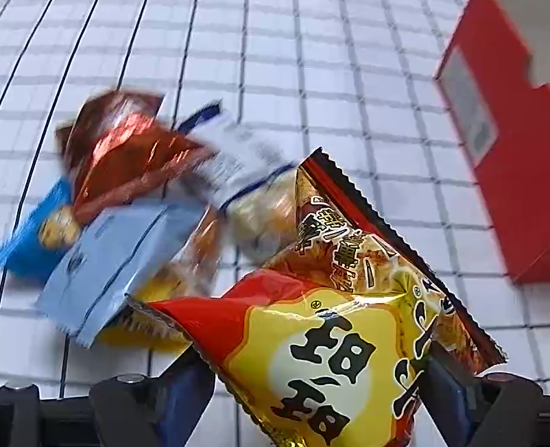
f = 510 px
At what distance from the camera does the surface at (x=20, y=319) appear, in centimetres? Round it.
I'd say 27cm.

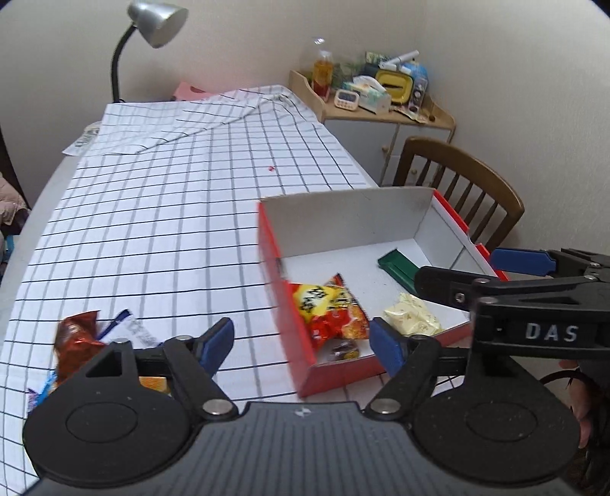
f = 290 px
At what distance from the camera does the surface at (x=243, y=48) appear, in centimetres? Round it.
I'd say 82cm.

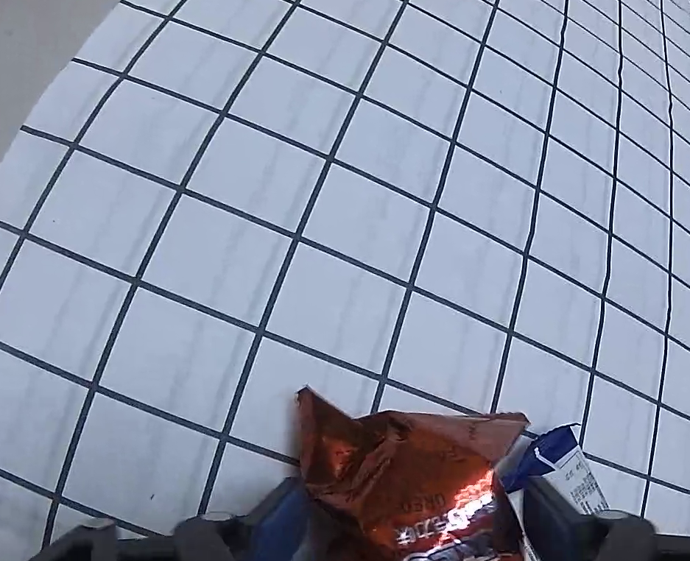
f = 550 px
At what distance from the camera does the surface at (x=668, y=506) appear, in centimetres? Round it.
I'd say 22cm.

